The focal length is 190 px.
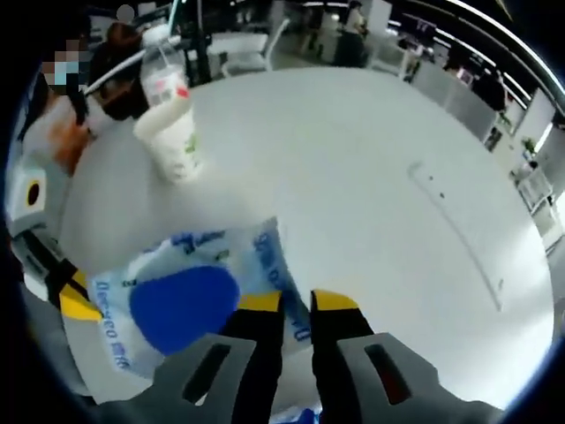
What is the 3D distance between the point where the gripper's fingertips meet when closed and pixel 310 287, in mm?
17

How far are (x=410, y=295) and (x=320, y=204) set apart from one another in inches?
5.11

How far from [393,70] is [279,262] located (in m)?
2.668

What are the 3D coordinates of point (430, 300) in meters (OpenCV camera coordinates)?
(0.140, 0.094, 0.132)

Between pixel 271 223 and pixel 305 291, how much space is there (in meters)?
0.065

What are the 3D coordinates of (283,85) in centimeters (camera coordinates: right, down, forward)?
(-1.7, -27.3, 35.4)

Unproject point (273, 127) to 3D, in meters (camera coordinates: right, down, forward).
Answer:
(-0.026, -0.116, 0.253)

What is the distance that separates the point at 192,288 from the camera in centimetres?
12.2

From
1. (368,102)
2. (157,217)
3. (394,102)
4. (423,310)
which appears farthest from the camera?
(394,102)

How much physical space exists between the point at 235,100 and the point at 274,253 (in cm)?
30.6

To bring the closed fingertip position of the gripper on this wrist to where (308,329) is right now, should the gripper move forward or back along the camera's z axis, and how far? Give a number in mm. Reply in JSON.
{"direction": "back", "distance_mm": 18}

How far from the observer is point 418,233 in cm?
17.4

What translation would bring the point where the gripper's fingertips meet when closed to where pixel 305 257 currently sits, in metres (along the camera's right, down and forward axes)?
(0.001, -0.013, 0.027)

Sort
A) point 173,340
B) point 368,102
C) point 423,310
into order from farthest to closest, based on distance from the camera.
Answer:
point 368,102
point 423,310
point 173,340

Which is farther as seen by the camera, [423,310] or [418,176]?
[418,176]

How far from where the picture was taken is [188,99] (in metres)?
0.151

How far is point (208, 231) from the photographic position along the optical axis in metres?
0.159

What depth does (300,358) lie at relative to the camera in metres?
0.108

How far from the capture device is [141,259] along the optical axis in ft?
0.425

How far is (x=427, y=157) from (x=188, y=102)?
362 mm

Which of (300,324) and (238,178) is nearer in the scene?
(300,324)

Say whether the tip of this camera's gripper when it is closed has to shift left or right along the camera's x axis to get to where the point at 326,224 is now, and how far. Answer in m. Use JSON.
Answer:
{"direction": "right", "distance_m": 0.021}

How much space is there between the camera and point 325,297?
0.292 ft

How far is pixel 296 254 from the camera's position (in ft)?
0.511

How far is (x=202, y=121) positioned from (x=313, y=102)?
203 millimetres

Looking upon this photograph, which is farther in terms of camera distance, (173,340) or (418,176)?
(418,176)

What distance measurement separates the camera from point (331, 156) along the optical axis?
22.6 centimetres
